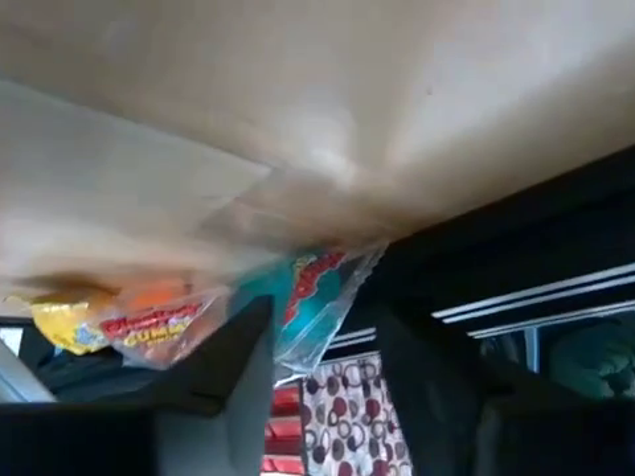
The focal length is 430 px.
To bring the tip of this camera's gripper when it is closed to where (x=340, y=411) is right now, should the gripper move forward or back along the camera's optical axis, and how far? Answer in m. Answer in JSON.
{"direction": "forward", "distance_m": 2.304}

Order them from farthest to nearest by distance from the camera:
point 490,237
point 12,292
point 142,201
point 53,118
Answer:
point 12,292, point 490,237, point 142,201, point 53,118

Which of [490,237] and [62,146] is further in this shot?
[490,237]

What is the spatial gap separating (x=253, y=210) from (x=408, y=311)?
0.040 meters

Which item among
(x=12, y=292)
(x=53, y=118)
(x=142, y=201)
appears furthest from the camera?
(x=12, y=292)

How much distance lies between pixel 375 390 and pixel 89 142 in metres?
2.796

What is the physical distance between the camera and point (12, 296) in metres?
0.122

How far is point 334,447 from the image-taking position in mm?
2312

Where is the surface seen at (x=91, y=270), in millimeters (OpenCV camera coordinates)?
(-58, 8, 107)

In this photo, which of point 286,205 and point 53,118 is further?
point 286,205

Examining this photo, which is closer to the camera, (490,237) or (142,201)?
(142,201)

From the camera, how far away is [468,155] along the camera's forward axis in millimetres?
74

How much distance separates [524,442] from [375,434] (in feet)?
9.096

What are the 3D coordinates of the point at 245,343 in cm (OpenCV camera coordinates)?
(-1.3, 1.9, 7.6)

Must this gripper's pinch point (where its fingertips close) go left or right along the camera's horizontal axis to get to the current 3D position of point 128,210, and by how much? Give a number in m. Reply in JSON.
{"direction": "left", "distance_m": 0.041}

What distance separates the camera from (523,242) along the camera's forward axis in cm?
9.4

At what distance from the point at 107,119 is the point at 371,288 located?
0.273 feet

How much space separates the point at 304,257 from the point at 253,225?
0.028m

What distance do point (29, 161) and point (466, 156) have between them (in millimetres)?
69

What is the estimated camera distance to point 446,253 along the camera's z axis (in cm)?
10.5

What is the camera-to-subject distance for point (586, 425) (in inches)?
1.70

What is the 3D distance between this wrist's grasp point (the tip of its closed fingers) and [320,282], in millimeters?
9

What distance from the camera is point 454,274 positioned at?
0.105 m

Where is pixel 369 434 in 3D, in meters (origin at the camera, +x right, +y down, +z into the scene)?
(0.303, 1.152, 2.533)

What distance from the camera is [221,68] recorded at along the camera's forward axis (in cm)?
4.9

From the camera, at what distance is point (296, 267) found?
11.4cm

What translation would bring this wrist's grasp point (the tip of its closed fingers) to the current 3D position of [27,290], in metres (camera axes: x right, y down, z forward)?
(-0.087, -0.004, 0.008)
